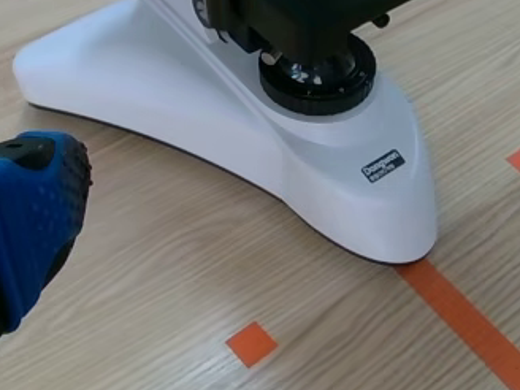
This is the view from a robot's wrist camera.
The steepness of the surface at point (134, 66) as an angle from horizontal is 27°.
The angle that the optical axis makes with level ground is 53°.
